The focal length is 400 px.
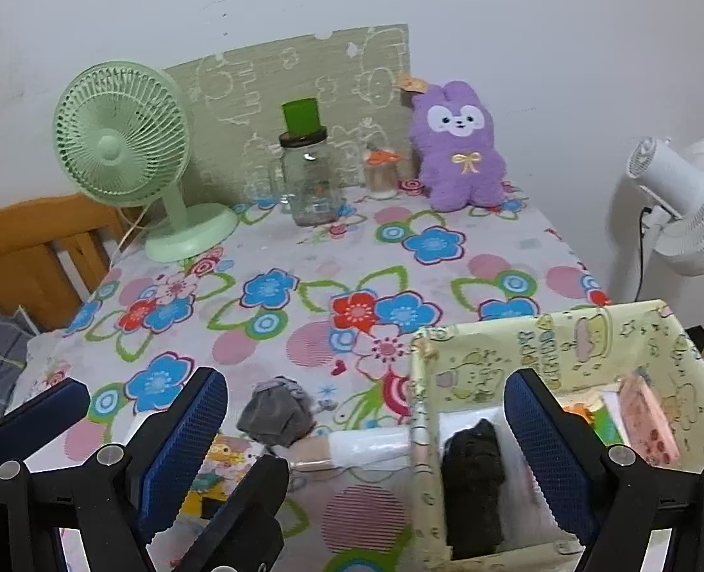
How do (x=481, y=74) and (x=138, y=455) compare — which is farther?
(x=481, y=74)

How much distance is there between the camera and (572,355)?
0.249 metres

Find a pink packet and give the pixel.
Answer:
(647, 423)

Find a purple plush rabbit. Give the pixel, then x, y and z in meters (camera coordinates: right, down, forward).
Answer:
(457, 155), at (0.155, -0.193, 0.548)

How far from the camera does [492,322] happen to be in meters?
0.244

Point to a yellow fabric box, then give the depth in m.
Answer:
(534, 334), 0.241 m

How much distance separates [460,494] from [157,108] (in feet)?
1.678

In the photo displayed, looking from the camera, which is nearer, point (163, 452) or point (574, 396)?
point (163, 452)

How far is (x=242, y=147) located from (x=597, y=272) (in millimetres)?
851

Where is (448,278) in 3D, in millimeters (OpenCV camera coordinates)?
(112, -8, 450)

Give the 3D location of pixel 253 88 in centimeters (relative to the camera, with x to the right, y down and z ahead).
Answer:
(-17.2, -33.6, 60.3)

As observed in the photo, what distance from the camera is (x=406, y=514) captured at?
243 millimetres

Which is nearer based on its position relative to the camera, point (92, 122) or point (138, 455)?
point (138, 455)

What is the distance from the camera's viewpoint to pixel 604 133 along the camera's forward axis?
639mm

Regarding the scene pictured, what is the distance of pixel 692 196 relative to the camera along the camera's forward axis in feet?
1.656

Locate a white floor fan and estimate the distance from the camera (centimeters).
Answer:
(688, 206), 51.8 centimeters

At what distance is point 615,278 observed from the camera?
2.798 ft

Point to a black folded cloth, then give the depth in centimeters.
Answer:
(473, 481), 21.1 centimeters

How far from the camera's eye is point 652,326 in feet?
0.760

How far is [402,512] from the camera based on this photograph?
0.802 ft

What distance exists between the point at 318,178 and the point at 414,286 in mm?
226

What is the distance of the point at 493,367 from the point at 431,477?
0.364ft
